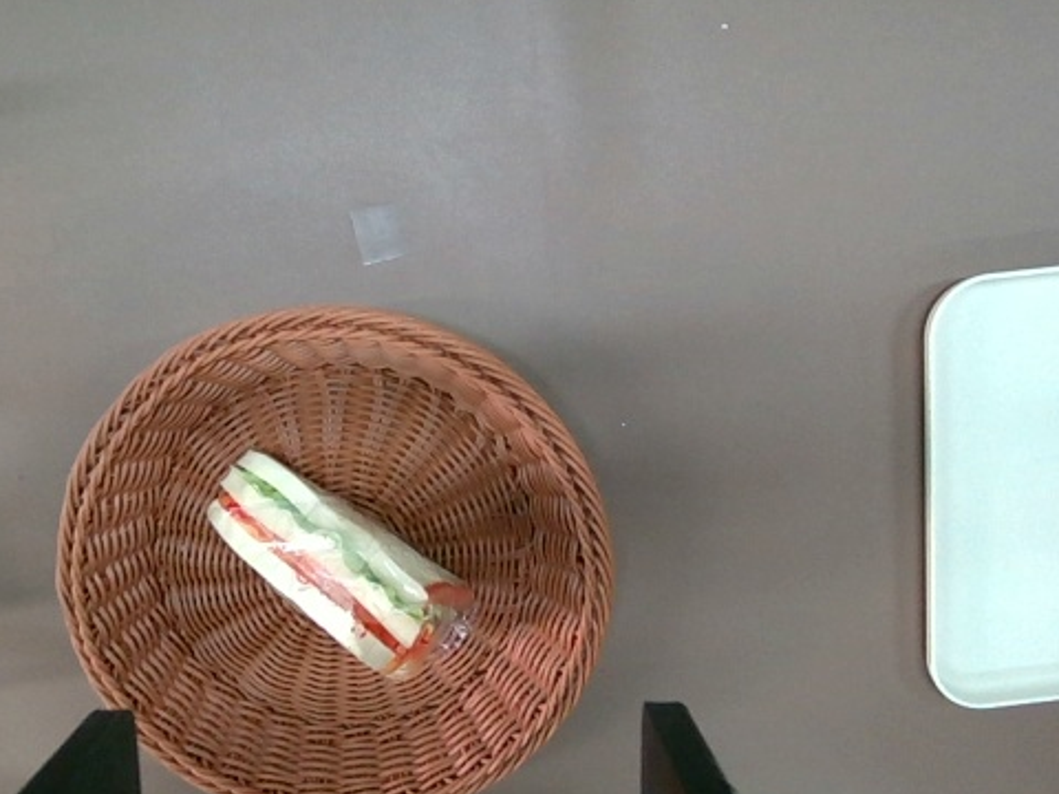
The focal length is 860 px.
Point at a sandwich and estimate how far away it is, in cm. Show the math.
Pixel: (336, 561)
Edges: (304, 615), (370, 518)
Size in pixels = sqrt((370 - 304)^2 + (615 - 518)^2) = 117 px
Actual size ≈ 5.6 cm
Distance from the camera = focal length * actual size / size in pixels = 860 * 5.6 / 117 = 41.2 cm
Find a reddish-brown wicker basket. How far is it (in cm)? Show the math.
Pixel: (166, 492)
Edges: (159, 361), (515, 768)
Size in pixels = sqrt((515 - 159)^2 + (768 - 361)^2) = 541 px
Actual size ≈ 29.4 cm
Distance from the camera = focal length * actual size / size in pixels = 860 * 29.4 / 541 = 46.7 cm
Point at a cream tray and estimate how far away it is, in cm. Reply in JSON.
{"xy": [1049, 484], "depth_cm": 50.2}
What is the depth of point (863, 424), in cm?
49.9
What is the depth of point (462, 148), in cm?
47.0
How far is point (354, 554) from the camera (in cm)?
40.7
